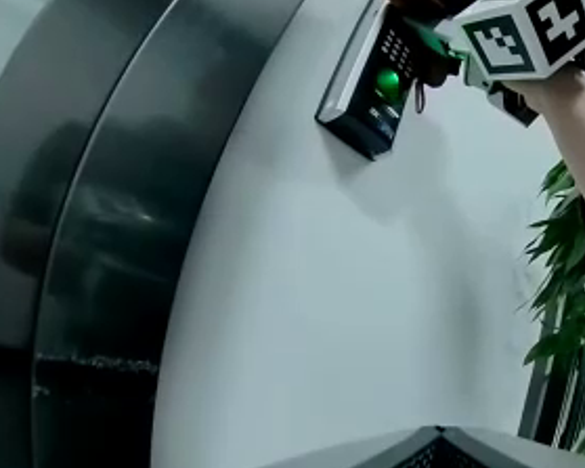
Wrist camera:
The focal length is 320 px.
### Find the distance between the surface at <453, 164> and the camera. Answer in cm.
44.1 cm

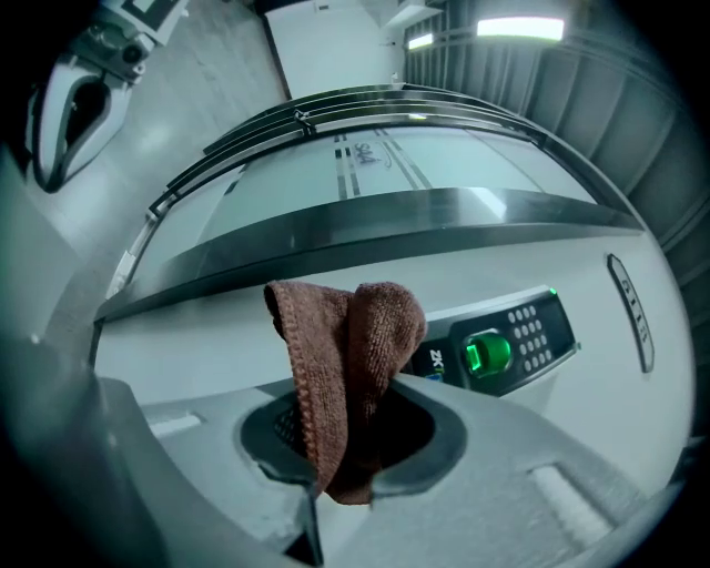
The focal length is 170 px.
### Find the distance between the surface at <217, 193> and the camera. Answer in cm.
55.0 cm

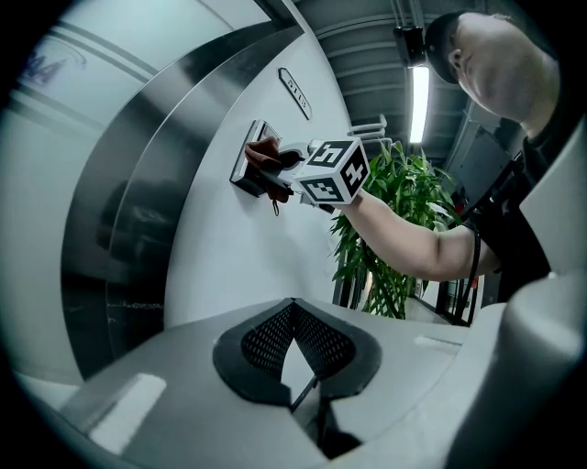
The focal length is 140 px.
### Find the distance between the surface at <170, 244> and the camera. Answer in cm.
15.2 cm

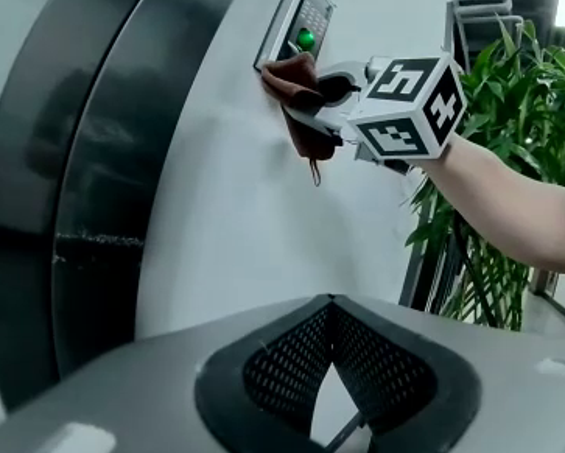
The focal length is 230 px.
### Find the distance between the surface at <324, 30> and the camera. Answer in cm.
28.4 cm

